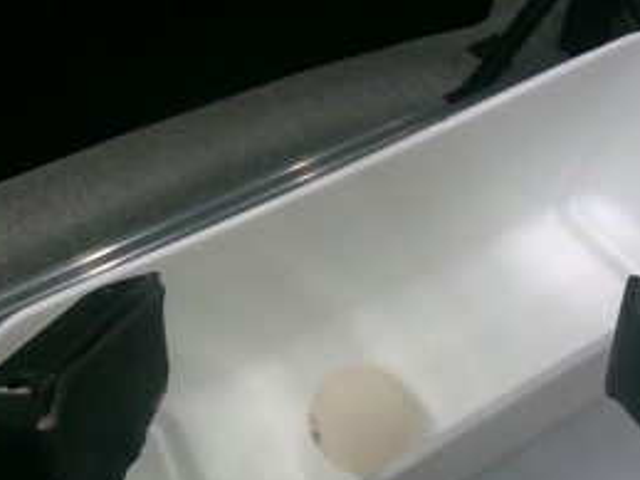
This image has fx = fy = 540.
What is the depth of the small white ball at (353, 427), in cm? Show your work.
True size ≈ 4.5 cm
Edge pixels: (326, 455), (400, 382)
Apparent size = √((400 − 326)² + (455 − 382)²) = 104 px
Distance from the camera = focal length × true size / apparent size = 540 × 4.5 / 104 = 23.4 cm
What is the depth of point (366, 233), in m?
0.216
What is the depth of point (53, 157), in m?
1.164
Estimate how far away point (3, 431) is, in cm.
6.0
